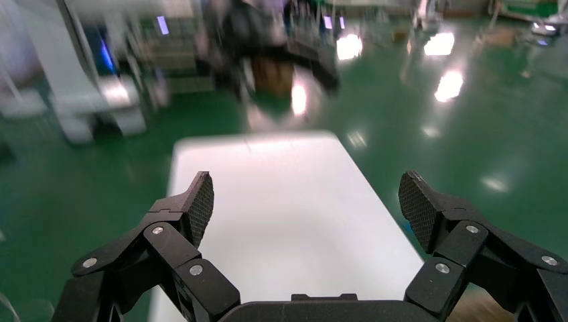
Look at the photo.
Q1. please estimate depth for the spot at pixel (497, 263)
Options: 6.2 inches | 3.6 inches
A1. 3.6 inches

Q2. How far is the spot at pixel (218, 290) away from the spot at pixel (497, 263)?
Options: 1.6 inches | 3.4 inches
A2. 3.4 inches

Q3. Depth reading at the spot at pixel (461, 209)?
Options: 17.1 inches | 8.6 inches | 4.3 inches | 2.2 inches
A3. 4.3 inches

Q4. Check whether the distance from the camera to the spot at pixel (330, 310) is below 3.3 inches.
Options: No | Yes
A4. Yes

Q5. What is the distance between the camera and the spot at pixel (264, 308)?
Options: 6.8 inches | 4.2 inches | 2.6 inches
A5. 2.6 inches

